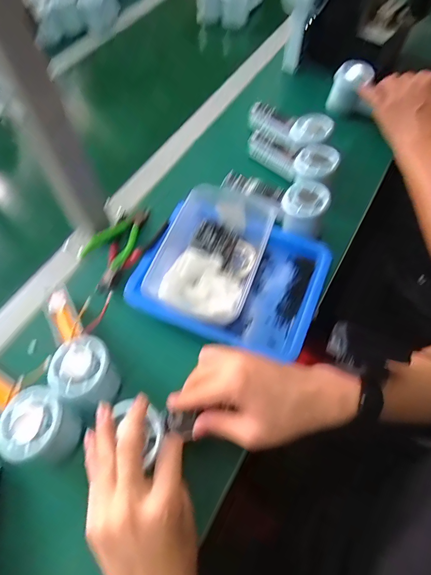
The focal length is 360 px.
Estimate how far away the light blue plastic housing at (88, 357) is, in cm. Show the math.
Edge pixels: (47, 301), (115, 399)
Actual span across the view ≈ 13.1 cm
Span in pixels = √((115 − 47)² + (399 − 301)²) = 119 px
Distance = focal length × actual span ÷ span in pixels = 360 × 13.1 ÷ 119 = 39.6 cm
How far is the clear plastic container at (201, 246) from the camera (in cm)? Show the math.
Edge pixels: (237, 191), (187, 315)
Actual span across the view ≈ 16.7 cm
Span in pixels = √((237 − 187)² + (315 − 191)²) = 134 px
Distance = focal length × actual span ÷ span in pixels = 360 × 16.7 ÷ 134 = 44.9 cm
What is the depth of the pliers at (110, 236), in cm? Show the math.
Edge pixels: (139, 211), (115, 269)
Actual span across the view ≈ 8.6 cm
Span in pixels = √((139 − 115)² + (269 − 211)²) = 63 px
Distance = focal length × actual span ÷ span in pixels = 360 × 8.6 ÷ 63 = 49.1 cm
